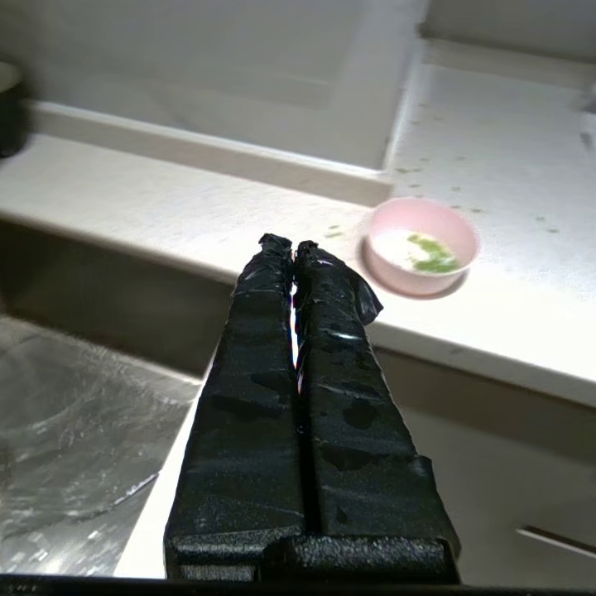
<question>Camera distance of the small round bowl?
(A) 36.3 cm
(B) 106.4 cm
(C) 62.1 cm
(D) 182.3 cm</question>
<answer>C</answer>
<question>The small round bowl — how wide is it in reality?
(A) 11.6 cm
(B) 25.0 cm</question>
<answer>A</answer>
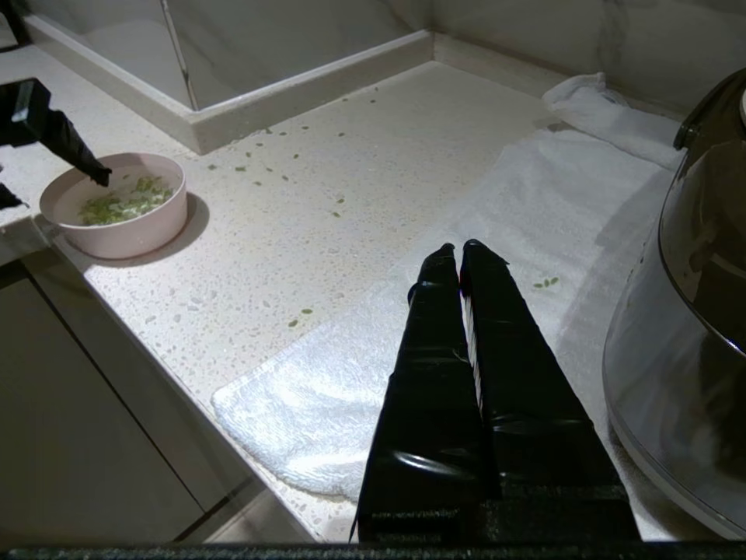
<question>Camera distance of the bowl near (120, 239)?
(A) 43.3 cm
(B) 119.3 cm
(C) 60.7 cm
(D) 85.1 cm</question>
<answer>A</answer>
<question>The bowl near (120, 239) — how wide is it in reality?
(A) 17.7 cm
(B) 12.0 cm</question>
<answer>B</answer>
